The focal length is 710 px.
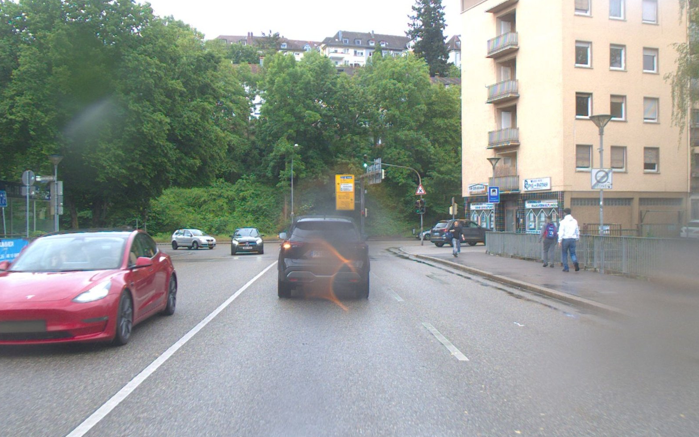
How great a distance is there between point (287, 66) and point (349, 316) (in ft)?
217

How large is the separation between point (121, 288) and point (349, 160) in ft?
228

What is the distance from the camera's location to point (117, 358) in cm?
785

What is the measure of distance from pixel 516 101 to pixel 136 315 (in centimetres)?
3885

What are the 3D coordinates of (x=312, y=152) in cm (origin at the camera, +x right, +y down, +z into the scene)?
(-410, -706, 7929)

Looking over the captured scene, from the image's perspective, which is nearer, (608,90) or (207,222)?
(608,90)

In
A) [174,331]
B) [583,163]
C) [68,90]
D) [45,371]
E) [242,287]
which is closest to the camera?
[45,371]

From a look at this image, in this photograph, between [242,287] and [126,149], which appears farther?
[126,149]

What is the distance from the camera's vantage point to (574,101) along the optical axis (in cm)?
4103

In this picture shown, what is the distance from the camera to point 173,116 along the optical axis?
41.1 metres

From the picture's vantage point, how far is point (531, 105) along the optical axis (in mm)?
43460

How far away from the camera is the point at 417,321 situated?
10.9 meters

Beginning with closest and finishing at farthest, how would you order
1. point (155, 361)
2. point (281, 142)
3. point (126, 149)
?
point (155, 361)
point (126, 149)
point (281, 142)

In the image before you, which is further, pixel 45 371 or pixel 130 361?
pixel 45 371

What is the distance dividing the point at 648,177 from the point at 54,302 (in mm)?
40801

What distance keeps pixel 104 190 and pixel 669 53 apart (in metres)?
34.9

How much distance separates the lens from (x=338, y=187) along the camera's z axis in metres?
74.1

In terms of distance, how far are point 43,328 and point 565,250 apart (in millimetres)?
15868

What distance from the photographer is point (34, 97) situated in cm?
3622

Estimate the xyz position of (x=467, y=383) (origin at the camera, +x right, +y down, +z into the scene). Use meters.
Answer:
(1.10, 1.47, 6.69)

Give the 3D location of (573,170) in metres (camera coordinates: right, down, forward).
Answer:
(12.86, -2.63, 40.98)

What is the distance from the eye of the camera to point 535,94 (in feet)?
141

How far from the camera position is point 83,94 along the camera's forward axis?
123ft
